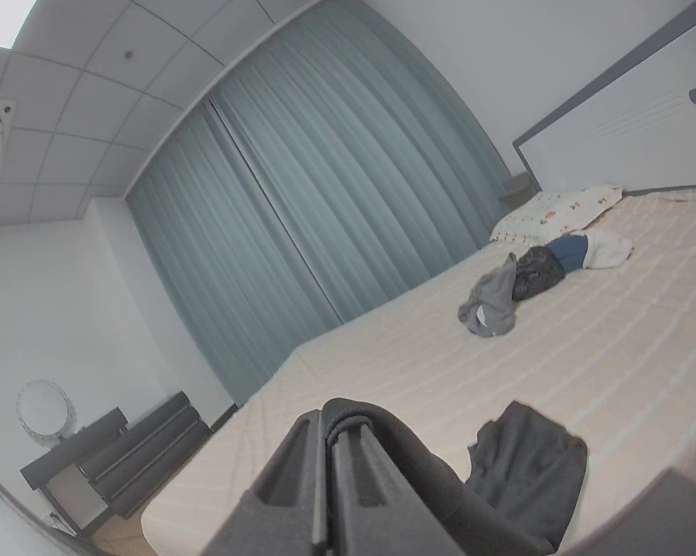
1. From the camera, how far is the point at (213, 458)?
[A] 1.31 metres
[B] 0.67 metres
B
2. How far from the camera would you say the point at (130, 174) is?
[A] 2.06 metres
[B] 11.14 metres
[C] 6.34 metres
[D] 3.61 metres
A
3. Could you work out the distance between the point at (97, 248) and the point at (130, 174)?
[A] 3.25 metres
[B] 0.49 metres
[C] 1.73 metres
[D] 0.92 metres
D
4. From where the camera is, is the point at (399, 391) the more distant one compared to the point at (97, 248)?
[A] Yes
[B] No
B
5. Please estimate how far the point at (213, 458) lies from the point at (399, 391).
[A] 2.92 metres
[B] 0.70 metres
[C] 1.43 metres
B
